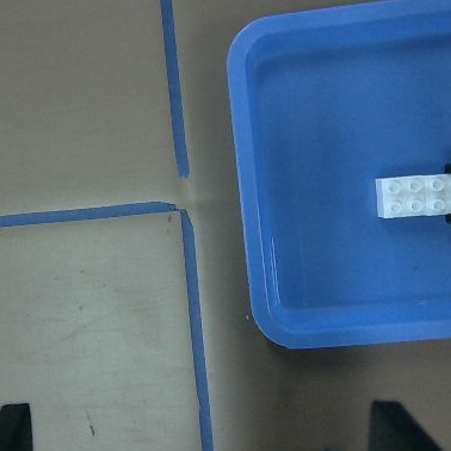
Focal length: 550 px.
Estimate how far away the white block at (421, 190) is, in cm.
44.0
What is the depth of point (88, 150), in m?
0.48
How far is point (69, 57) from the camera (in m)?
0.48
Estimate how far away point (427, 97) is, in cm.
44.9
